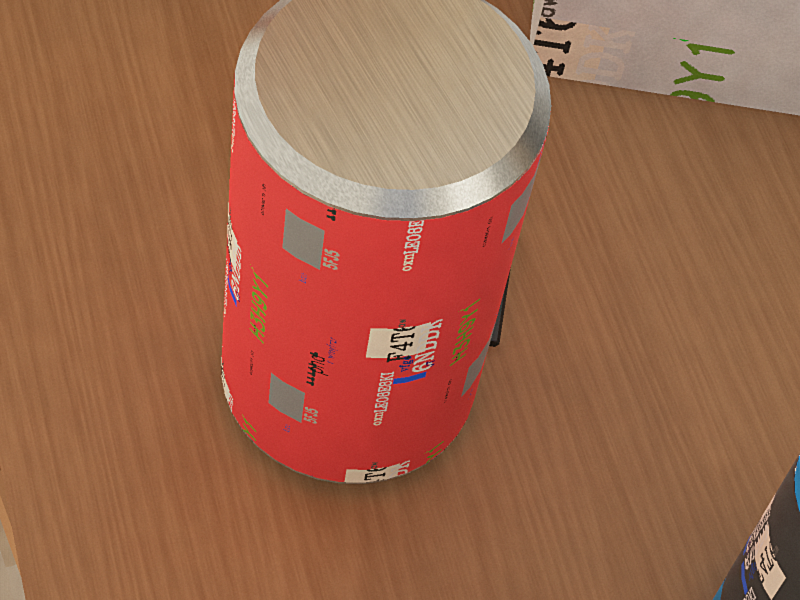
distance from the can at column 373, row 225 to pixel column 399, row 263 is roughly 0.014 m
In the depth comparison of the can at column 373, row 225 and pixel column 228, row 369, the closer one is the can at column 373, row 225.
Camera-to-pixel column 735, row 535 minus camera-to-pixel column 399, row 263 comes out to 0.089 m.
